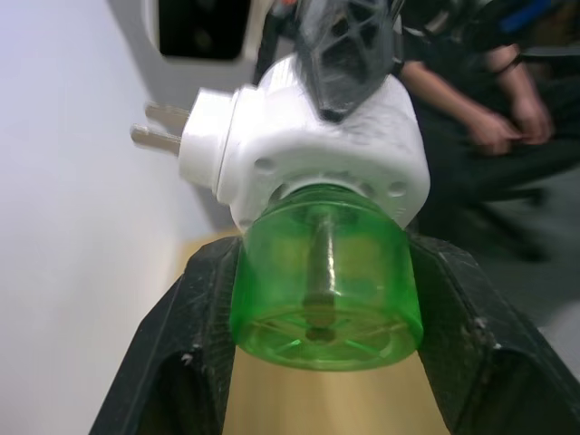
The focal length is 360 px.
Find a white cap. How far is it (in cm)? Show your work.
Location: (204, 136)
Opposite edges: (194, 183), (214, 90)
Apparent size = sqrt((214 - 194)^2 + (183 - 90)^2) = 95 px
True size ≈ 2.6 cm
Distance from the camera = focal length * true size / apparent size = 360 * 2.6 / 95 = 9.9 cm
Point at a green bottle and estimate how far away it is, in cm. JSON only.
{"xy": [324, 298], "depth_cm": 6.5}
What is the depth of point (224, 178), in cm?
9.3
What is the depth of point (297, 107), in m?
0.087
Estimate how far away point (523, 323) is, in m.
0.060
